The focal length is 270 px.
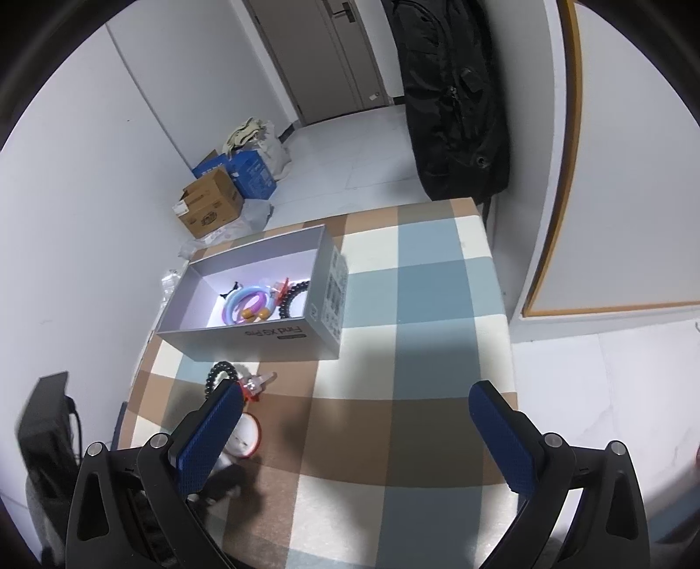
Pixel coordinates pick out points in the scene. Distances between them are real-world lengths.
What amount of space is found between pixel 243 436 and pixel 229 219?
3.649 ft

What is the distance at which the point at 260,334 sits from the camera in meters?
0.191

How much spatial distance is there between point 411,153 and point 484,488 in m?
1.443

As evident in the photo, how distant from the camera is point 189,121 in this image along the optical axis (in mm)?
1019

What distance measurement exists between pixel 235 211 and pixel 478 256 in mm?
1119

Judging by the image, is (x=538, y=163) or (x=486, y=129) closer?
(x=538, y=163)

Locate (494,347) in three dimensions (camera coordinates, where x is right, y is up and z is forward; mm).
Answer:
(101, -33, 180)

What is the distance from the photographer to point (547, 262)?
13.80 inches

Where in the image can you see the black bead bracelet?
(217, 370)

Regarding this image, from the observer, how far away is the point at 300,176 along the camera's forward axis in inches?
56.22

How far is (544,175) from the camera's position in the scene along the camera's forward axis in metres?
0.247

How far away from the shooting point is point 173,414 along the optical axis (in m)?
0.230

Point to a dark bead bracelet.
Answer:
[292, 296]

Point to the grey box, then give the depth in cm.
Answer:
(258, 337), 19.6 cm

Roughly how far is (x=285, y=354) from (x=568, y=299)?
52.7 centimetres

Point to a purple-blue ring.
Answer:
(242,303)

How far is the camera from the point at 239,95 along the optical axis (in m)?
1.372

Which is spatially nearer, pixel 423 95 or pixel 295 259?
pixel 295 259

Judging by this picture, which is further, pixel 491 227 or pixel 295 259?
pixel 491 227

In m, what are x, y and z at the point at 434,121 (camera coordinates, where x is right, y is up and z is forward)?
(0.118, 0.280, 0.332)

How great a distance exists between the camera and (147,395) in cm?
25.8
